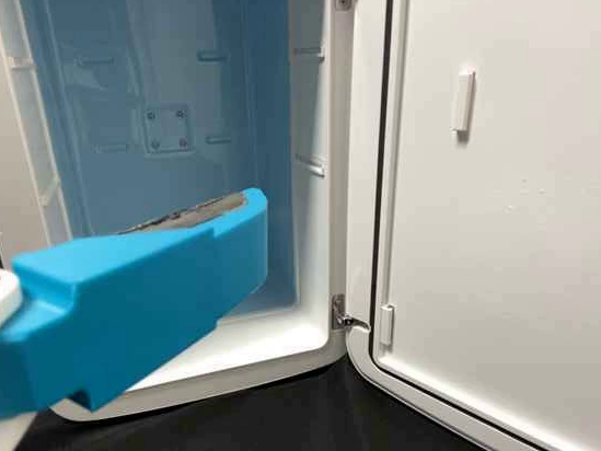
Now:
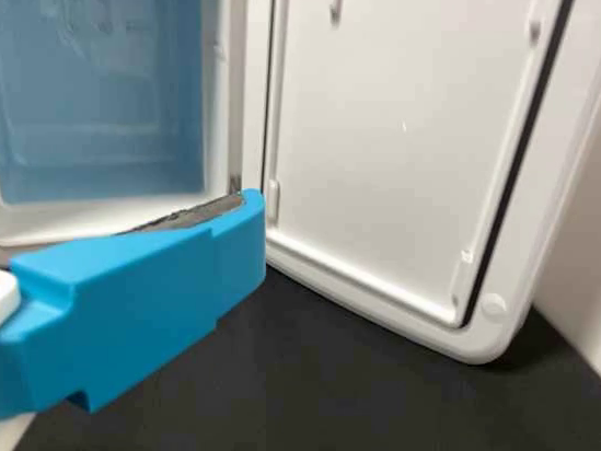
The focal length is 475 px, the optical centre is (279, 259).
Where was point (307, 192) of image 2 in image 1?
[430, 319]
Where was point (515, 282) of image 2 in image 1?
out of view
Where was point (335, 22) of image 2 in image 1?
[462, 141]
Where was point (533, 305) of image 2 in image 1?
out of view
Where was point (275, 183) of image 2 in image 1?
[388, 305]
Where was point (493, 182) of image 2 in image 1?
out of view
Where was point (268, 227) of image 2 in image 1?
[381, 352]
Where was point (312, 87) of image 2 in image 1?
[433, 209]
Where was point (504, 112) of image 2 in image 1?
out of view
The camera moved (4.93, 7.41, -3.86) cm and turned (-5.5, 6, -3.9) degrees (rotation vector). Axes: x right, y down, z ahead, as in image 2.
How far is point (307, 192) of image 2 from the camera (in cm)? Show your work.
Match in image 1: (430, 319)
Lens distortion: small
With the camera's turn undone = (430, 319) rotated by (5.5, -6, 3.9) degrees = (373, 280)
Disparity in y = 280 - 192 = 88 px
Pixels from centre = 280 - 259 = 21 px
Depth = (focal length * move down - pixels from centre * move ahead) / disparity = (475 * 7.41 - 21 * (-3.86)) / 88 = (3519.75 - (-81.06)) / 88 = 3600.81 / 88 = 40.9 cm
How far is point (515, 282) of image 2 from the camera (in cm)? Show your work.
Match in image 1: out of view, so can't triangulate
Estimated depth ≈ 30.4 cm
